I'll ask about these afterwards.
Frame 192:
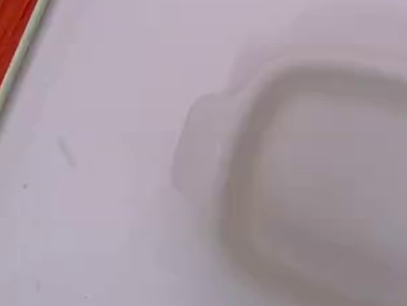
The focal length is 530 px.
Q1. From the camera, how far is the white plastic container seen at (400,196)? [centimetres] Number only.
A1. 31

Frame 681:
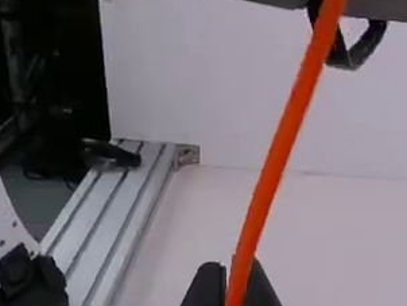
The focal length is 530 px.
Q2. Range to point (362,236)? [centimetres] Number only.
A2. 76

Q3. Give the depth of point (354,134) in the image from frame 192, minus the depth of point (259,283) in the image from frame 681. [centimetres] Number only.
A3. 23

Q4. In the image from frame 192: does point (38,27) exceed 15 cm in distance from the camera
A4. yep

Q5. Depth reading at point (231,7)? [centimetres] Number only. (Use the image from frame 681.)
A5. 78

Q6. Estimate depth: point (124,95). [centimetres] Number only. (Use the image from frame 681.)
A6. 89

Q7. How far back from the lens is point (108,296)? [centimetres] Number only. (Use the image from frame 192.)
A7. 33

